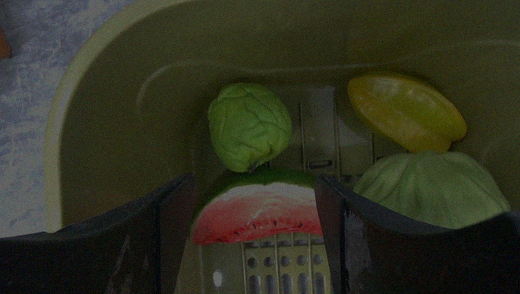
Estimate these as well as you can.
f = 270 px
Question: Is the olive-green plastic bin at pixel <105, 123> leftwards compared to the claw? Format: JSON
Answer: {"result": true}

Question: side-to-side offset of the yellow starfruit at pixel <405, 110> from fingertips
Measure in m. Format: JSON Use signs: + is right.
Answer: {"right_m": 0.112}

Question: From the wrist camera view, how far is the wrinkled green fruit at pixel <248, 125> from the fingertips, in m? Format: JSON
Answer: {"result_m": 0.050}

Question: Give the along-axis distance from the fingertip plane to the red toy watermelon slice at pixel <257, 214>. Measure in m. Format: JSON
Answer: {"result_m": 0.018}

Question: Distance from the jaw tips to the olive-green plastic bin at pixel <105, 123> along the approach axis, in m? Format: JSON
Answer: {"result_m": 0.012}

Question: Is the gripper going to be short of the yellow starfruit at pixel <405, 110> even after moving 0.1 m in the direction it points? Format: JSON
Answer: {"result": false}

